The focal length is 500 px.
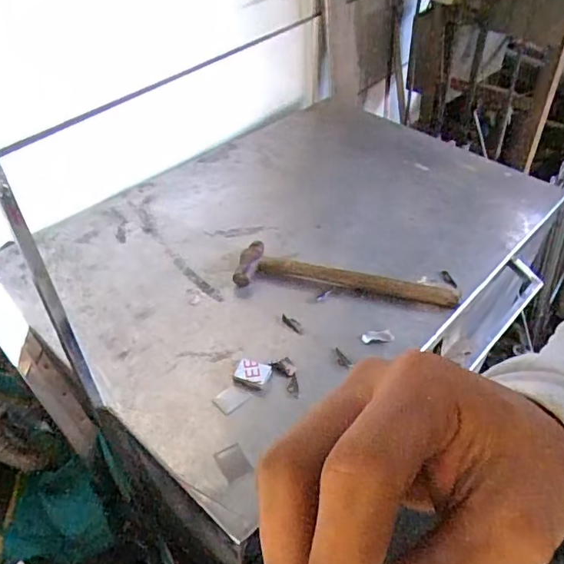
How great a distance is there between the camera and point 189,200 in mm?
793

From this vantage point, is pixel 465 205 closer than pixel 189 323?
No

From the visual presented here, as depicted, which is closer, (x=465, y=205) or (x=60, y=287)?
(x=60, y=287)

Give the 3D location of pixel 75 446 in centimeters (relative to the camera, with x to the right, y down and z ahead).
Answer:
(-26.2, 21.0, 63.5)

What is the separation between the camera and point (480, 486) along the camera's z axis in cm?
15.1

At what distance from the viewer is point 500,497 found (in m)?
0.148

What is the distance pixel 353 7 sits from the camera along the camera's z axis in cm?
119.2

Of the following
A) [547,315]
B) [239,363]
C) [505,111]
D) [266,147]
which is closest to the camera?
[239,363]

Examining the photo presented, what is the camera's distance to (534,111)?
114.9 centimetres

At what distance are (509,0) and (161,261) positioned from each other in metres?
0.998

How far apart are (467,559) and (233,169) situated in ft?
2.536

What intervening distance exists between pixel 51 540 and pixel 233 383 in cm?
33.0

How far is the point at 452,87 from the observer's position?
1218 mm

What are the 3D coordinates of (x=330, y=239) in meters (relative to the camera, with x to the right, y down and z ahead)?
(0.072, -0.063, 0.745)

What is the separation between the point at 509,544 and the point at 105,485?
23.22 inches

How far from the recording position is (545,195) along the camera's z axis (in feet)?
2.852

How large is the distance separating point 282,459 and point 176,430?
0.385 metres

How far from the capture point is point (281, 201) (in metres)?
0.807

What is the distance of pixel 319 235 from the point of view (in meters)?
0.753

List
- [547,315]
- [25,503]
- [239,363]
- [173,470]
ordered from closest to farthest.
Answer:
[173,470], [239,363], [25,503], [547,315]

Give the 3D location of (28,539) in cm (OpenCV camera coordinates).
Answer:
(-32.3, 32.6, 63.1)

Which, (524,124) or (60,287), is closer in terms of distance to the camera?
(60,287)

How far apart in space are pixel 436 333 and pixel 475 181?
38.9 centimetres
